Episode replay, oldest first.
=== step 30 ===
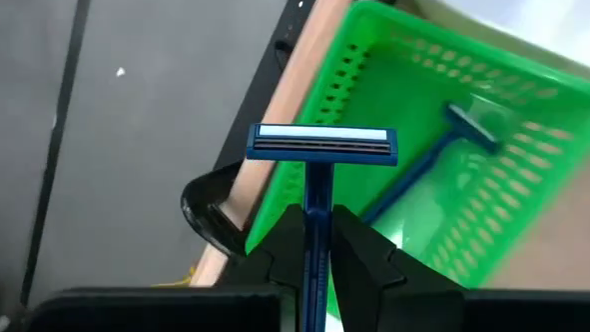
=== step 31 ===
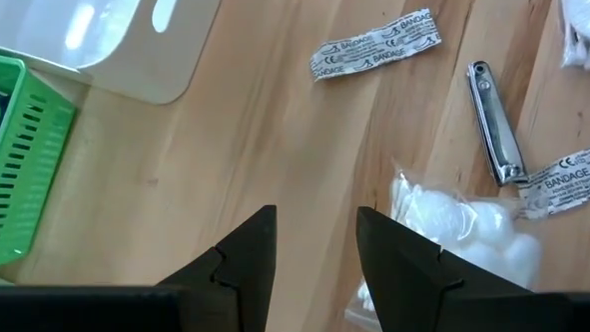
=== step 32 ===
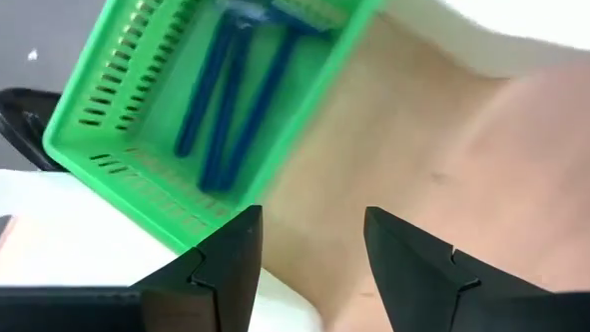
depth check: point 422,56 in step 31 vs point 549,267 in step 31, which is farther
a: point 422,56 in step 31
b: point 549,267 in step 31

a

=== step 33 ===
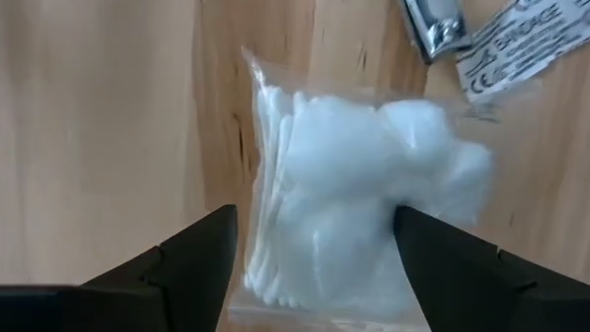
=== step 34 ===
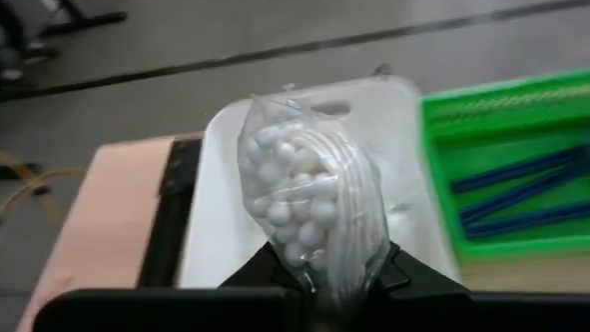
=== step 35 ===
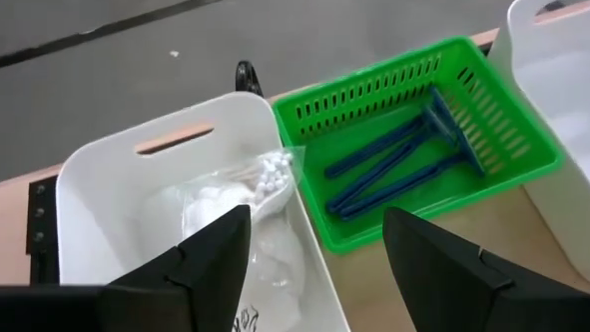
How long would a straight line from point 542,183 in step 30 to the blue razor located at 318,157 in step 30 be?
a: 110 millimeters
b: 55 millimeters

a

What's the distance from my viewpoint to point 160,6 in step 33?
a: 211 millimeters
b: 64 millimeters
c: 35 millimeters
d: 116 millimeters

d

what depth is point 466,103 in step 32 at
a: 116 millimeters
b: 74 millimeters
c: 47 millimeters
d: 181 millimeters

d

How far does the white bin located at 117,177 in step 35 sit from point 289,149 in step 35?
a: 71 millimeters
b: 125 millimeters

b

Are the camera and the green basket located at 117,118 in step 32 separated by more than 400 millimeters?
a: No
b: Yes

a

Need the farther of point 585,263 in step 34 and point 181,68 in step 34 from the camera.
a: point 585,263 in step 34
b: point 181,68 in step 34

b

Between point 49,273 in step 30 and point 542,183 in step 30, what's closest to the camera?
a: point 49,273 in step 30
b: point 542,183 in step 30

b

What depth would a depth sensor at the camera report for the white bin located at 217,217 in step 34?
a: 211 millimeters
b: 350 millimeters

a

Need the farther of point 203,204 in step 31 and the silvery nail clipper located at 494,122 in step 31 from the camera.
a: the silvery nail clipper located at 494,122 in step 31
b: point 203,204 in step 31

b

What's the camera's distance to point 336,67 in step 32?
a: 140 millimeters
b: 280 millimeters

a

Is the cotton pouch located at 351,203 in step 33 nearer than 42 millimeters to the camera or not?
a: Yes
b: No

b

